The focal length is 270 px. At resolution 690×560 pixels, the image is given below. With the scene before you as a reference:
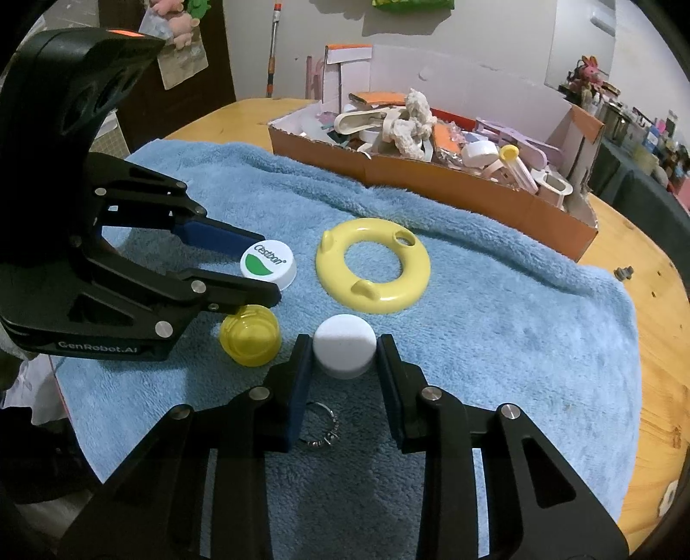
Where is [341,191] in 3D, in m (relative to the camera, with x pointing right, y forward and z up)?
(-0.001, 0.189, 0.061)

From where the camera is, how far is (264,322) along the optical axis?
0.406 feet

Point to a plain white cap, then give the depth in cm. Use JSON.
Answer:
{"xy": [343, 350], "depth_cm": 11.4}

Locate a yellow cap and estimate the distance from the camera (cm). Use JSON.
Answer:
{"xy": [250, 340], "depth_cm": 11.8}

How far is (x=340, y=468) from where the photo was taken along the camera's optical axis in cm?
9.1

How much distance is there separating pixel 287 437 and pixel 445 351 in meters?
0.090

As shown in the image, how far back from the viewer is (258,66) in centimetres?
116.7

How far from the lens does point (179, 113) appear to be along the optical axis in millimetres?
1093

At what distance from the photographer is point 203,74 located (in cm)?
108.5

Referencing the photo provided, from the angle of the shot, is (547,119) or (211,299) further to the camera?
(547,119)

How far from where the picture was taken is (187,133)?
1.185 feet

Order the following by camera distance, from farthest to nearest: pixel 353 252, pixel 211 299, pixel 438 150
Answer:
1. pixel 438 150
2. pixel 353 252
3. pixel 211 299

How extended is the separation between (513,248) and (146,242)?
277 mm

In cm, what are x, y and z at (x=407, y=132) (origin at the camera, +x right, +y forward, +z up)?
(4.9, 17.8, 10.8)

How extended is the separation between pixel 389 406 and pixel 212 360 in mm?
92

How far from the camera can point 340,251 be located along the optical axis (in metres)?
0.159

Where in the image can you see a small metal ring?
(321,426)

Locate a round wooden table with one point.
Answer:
(664, 310)

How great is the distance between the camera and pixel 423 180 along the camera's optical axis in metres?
0.163

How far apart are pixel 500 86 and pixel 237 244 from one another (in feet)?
1.116

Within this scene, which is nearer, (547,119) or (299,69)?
(547,119)
